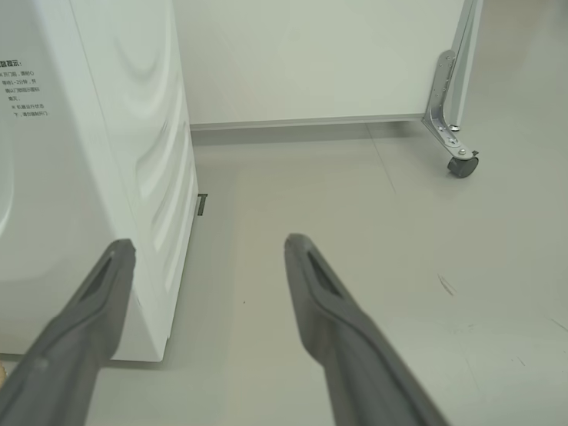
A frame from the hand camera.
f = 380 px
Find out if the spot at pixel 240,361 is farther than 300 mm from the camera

yes

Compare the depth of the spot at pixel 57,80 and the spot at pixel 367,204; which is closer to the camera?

the spot at pixel 57,80

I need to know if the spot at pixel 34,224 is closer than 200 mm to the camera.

no

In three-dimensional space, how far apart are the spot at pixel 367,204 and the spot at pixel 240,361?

449 mm

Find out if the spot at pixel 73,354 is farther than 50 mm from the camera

yes

